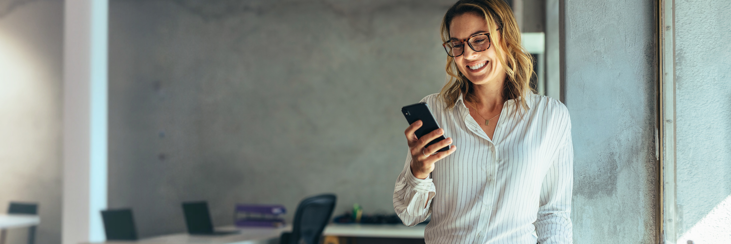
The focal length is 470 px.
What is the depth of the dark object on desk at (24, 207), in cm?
419.9
